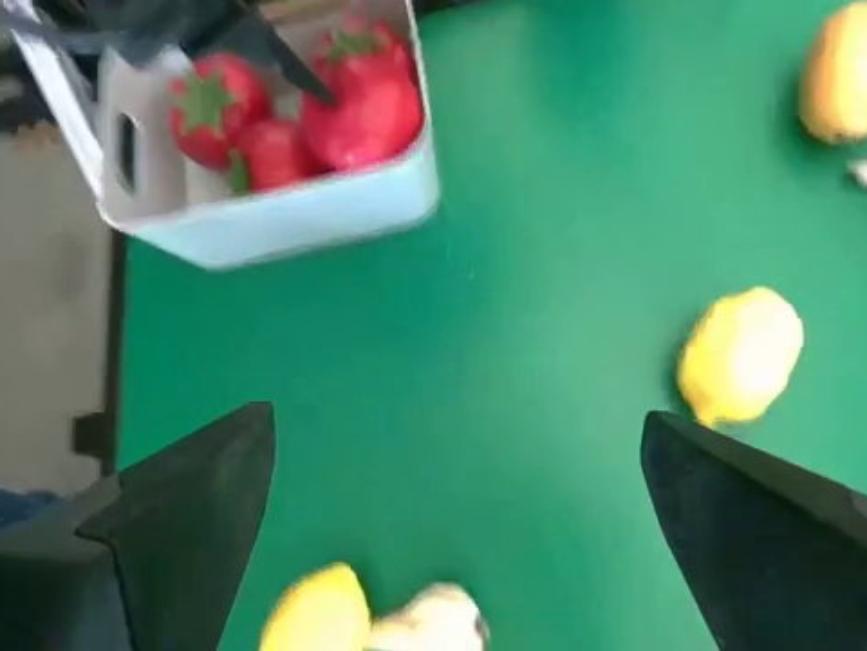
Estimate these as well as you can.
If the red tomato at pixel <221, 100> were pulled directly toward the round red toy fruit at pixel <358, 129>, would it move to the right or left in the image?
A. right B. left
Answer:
A
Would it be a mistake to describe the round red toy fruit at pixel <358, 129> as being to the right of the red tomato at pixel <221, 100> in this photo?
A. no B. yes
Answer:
A
